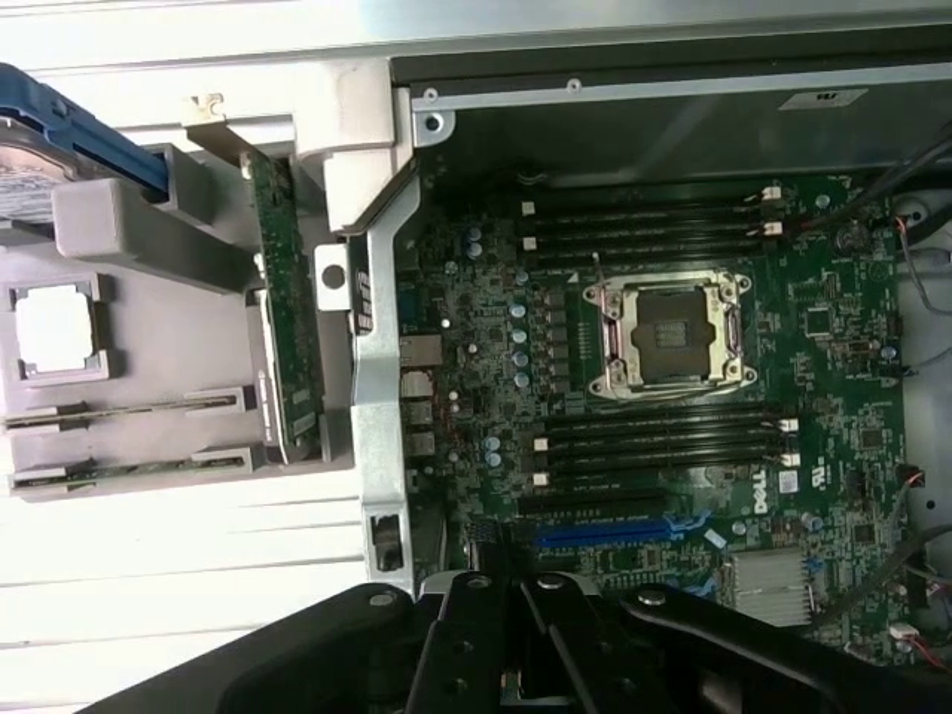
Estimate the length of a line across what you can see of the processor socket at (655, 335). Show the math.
Real span ≈ 8.3 cm
Edges: (603, 339), (739, 331)
Apparent span = √((739 − 603)² + (339 − 331)²) = 136 px
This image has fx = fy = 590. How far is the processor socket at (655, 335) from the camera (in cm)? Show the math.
Depth = focal length × real span / apparent span = 590 × 8.3 / 136 = 36.0 cm
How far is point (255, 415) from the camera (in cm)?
35.8
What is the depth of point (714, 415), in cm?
35.4
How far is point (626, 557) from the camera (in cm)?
35.9
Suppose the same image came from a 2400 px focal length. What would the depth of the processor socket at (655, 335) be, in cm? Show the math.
Depth = focal length × real span / apparent span = 2400 × 8.3 / 136 = 146.5 cm
